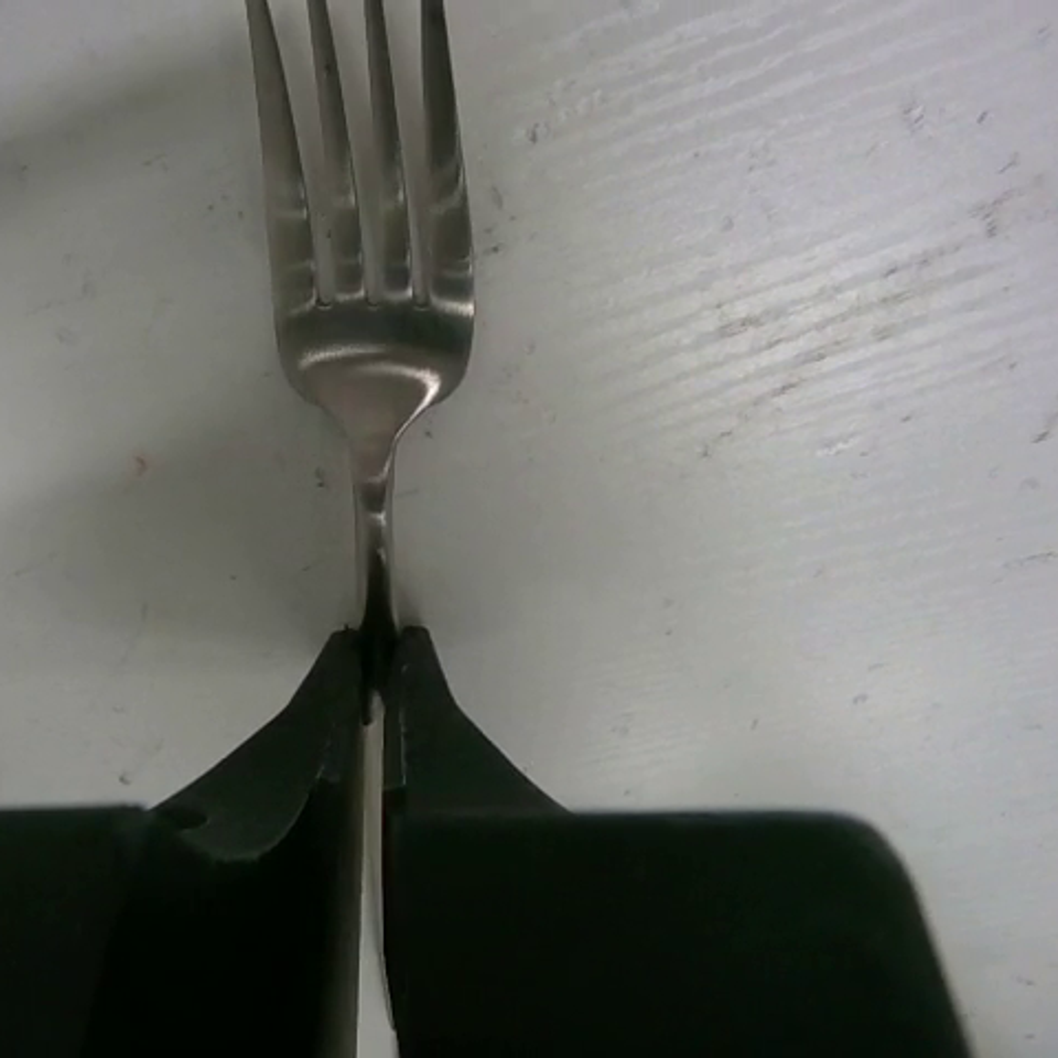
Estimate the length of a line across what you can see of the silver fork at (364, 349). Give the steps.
Actual span ≈ 2.5 cm
Edges: (280, 357), (471, 340)
Span in the image = √((471 - 280)² + (357 - 340)²) = 192 px
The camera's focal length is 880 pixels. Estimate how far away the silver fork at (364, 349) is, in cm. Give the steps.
Distance from the camera = focal length × actual span / span in the image = 880 × 2.5 / 192 = 11.5 cm
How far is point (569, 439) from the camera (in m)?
0.126
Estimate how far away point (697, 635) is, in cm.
14.7
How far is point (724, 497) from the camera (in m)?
0.132
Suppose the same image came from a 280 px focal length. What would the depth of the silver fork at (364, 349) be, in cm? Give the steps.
Distance from the camera = focal length × actual span / span in the image = 280 × 2.5 / 192 = 3.6 cm
